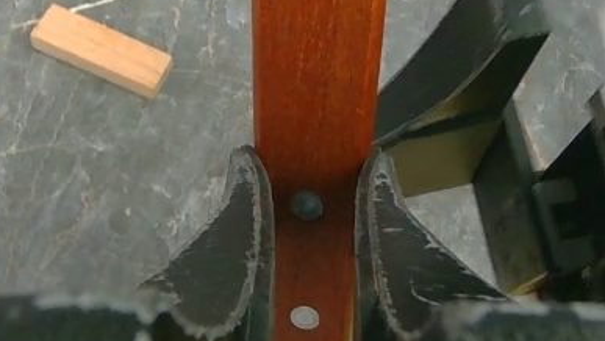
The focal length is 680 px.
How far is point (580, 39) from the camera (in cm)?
49.2
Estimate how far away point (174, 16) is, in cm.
41.5
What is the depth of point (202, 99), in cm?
39.4
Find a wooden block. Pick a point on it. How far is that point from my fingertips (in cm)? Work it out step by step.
Where the fingertips would meet: at (320, 169), depth ≈ 14.9 cm
Wooden block: at (68, 36), depth ≈ 37.5 cm
Forward = object depth − fingertip depth = 37.5 − 14.9 = 22.6 cm
Right of the fingertips ≈ -14.4 cm
Down from the fingertips ≈ -4.5 cm
Distance = √(forward² + right² + down²) = √(22.6² + (-14.4)² + (-4.5)²) = 27.2 cm
